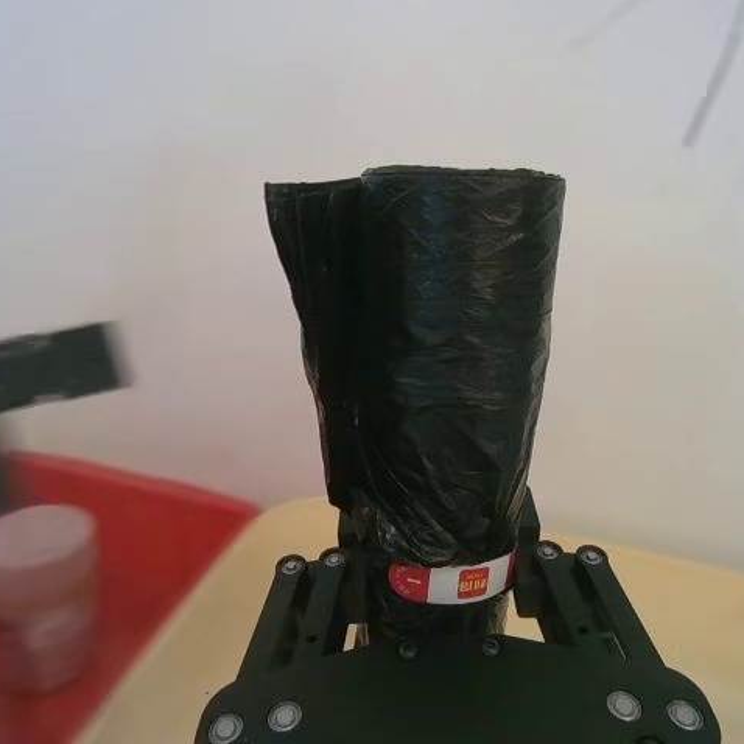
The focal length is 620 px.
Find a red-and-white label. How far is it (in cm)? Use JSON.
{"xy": [450, 581], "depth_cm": 13.1}
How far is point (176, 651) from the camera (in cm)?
26.6
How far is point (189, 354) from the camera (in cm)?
42.6
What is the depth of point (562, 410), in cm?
39.9
